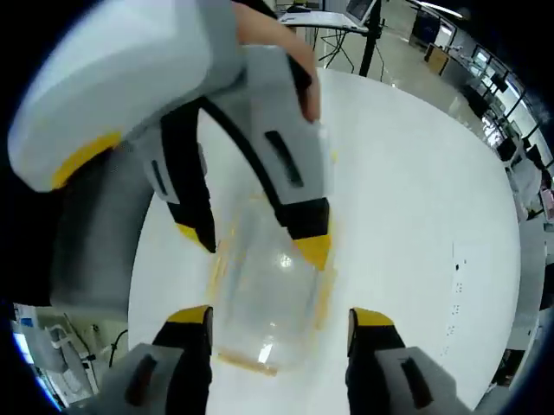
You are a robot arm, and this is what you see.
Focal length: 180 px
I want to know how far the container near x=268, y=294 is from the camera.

That's 8.8 inches.

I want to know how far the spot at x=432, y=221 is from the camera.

That's 9.3 inches.

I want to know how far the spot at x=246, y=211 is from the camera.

That's 10.1 inches.

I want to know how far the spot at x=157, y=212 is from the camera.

That's 10.5 inches.

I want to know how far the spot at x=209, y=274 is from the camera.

That's 9.2 inches.

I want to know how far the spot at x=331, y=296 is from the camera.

That's 8.6 inches.

